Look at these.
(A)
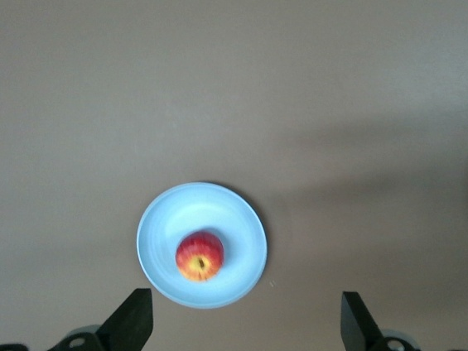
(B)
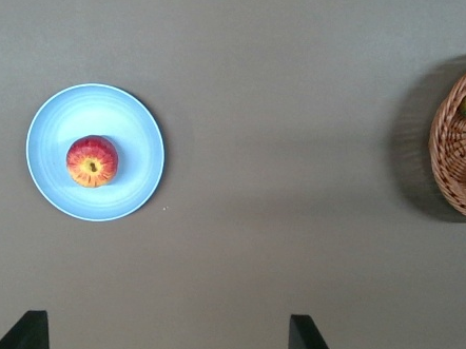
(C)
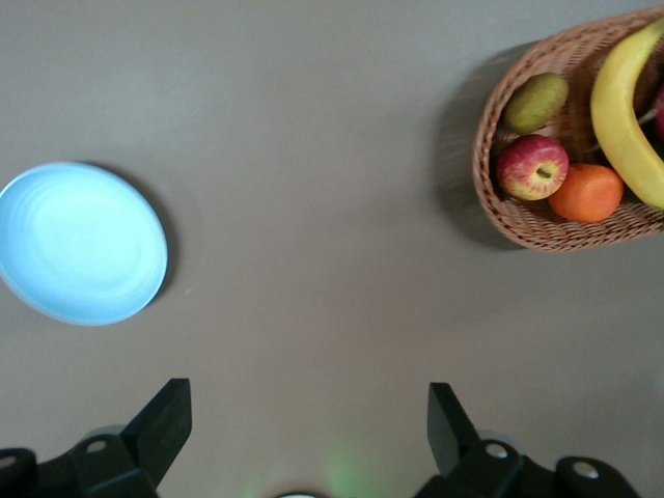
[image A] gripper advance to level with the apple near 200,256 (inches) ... 11.1
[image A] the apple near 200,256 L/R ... left
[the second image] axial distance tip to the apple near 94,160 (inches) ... 15.3
